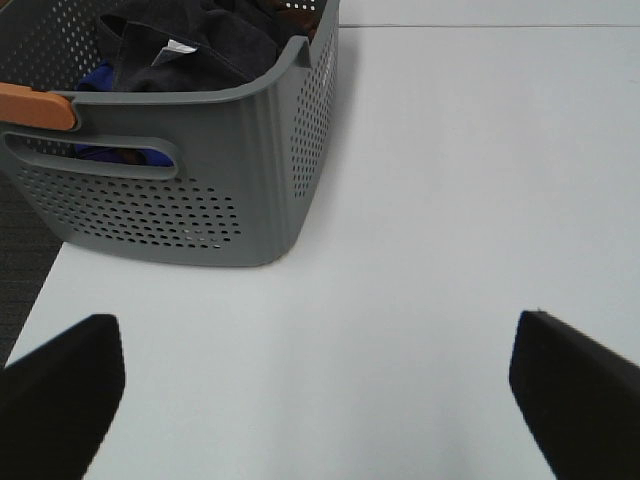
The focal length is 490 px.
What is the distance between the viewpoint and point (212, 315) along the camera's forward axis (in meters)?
0.41

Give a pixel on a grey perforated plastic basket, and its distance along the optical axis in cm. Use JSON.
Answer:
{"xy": [231, 170], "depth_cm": 33.8}

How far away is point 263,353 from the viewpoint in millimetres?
388

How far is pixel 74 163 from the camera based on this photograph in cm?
35.0

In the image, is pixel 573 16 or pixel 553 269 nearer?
pixel 553 269

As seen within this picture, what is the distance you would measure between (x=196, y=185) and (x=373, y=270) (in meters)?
0.17

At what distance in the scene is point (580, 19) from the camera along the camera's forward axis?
0.69 m

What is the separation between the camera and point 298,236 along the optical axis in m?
0.46

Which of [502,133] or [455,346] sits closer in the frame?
[455,346]

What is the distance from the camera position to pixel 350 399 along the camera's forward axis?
14.27 inches

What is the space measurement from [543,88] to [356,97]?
22.1 centimetres

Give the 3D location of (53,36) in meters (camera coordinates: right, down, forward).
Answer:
(-0.245, -0.168, 0.461)

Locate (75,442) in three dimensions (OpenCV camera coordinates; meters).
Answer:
(-0.048, 0.044, 0.099)

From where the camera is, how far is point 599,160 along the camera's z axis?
50.7cm

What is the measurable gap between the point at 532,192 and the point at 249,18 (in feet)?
1.17

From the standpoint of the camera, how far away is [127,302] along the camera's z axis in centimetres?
42.4

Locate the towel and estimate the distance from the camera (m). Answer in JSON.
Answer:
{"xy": [234, 50], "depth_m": 0.496}

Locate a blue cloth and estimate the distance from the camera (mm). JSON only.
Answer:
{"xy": [94, 79], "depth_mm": 503}

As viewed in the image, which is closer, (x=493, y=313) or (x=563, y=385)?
(x=563, y=385)

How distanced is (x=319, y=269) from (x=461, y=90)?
305mm
